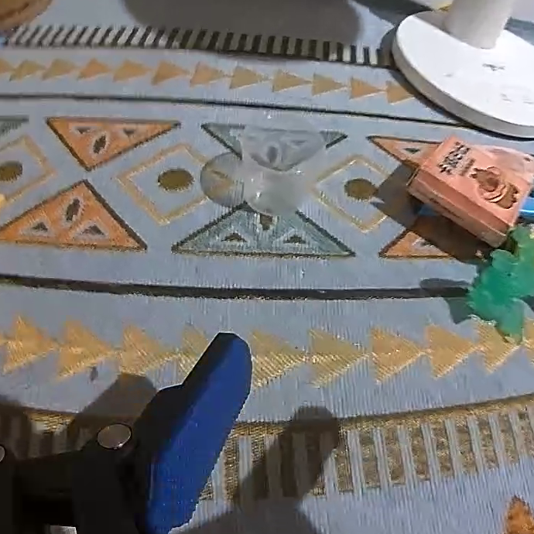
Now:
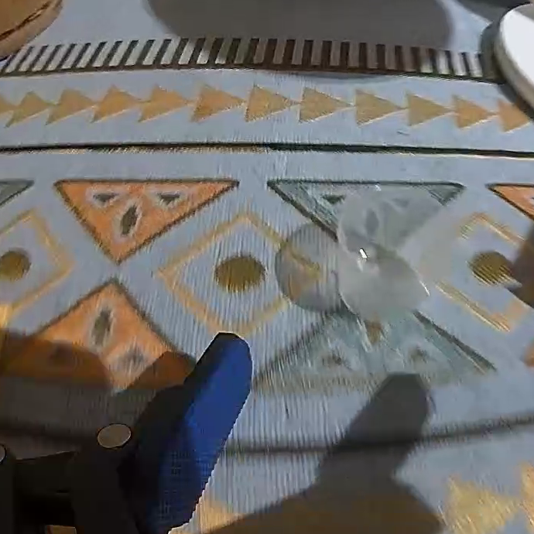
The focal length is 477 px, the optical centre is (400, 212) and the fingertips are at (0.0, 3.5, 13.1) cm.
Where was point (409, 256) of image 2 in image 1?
[298, 177]
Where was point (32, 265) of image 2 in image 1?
[23, 171]
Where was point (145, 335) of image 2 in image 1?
[104, 216]
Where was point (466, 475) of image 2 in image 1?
[325, 326]
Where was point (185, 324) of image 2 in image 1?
[133, 210]
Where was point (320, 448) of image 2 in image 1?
[216, 294]
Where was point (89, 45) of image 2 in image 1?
[75, 28]
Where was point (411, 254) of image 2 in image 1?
[300, 176]
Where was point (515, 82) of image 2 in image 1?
[404, 69]
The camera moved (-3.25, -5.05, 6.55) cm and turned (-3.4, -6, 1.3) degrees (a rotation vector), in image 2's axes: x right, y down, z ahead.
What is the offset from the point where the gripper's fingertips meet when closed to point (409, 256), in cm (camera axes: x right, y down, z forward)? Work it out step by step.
In image 1: (298, 177)
Lens distortion: small
With the camera's turn undone = (298, 177) rotated by (3.4, 6, -1.3) degrees = (348, 151)
Parallax in y = 151 - 256 = -105 px
Pixels from centre = 151 - 212 = -61 px
Depth = (focal length * move down - pixels from centre * move ahead) / parallax = (477 * (-5.05) - (-61) * 6.55) / (-105) = (-2408.85 - (-399.55)) / (-105) = -2009.3 / (-105) = 19.1 cm
Right of the camera = (x - centre x) * depth / focal length = (409 - 400) * 19.1 / 477 = 0.4 cm
Down from the camera = (y - centre y) * depth / focal length = (256 - 212) * 19.1 / 477 = 1.8 cm
Offset = (right, down, depth) - fingertips = (0.4, 1.8, 19.1) - (0.0, 3.5, 13.1) = (0.4, -1.7, 6.0) cm
Between the fingers? no
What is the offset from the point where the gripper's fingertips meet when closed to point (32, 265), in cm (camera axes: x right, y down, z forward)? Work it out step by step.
In image 1: (23, 171)
Lens distortion: too large to triangulate
Depth ≈ 14.7 cm
Right of the camera ≈ -14.6 cm
Down from the camera ≈ 2.1 cm
Offset = (right, down, depth) - fingertips = (-14.6, 2.1, 14.7) - (0.0, 3.5, 13.1) = (-14.6, -1.4, 1.6) cm
Between the fingers? no
